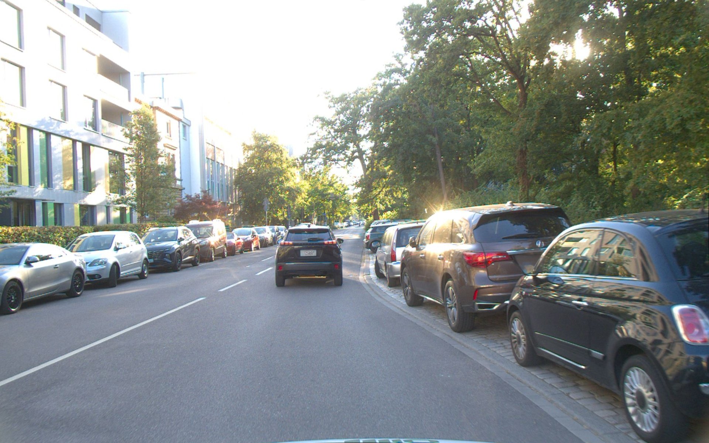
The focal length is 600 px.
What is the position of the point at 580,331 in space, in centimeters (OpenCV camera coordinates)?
(186, 92, 505)

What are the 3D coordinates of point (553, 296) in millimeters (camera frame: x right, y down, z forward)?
(1761, 683, 5435)

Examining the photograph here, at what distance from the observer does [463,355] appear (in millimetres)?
7041

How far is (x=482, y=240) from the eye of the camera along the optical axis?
782 centimetres

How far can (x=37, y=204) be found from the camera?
3197 centimetres

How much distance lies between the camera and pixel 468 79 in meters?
16.7

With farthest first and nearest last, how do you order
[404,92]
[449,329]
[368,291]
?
[404,92], [368,291], [449,329]

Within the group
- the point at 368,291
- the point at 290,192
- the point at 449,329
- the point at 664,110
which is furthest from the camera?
the point at 290,192

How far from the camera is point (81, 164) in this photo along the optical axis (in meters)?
37.1

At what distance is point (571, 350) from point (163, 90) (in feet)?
216

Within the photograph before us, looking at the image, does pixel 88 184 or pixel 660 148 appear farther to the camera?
pixel 88 184

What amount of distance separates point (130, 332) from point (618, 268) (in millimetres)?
7140

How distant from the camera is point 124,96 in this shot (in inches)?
1743

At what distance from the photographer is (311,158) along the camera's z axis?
7790cm

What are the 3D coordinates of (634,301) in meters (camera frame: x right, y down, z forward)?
(1.91, 0.56, 4.16)

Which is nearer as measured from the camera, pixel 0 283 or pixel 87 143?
pixel 0 283

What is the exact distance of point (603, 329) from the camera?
15.4 feet

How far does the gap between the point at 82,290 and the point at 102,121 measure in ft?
92.7

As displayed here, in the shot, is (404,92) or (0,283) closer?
(0,283)

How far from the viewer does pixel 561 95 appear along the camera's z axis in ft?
46.7

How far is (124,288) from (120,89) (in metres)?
30.4

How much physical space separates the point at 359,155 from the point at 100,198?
134 feet

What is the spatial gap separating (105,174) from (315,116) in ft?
130
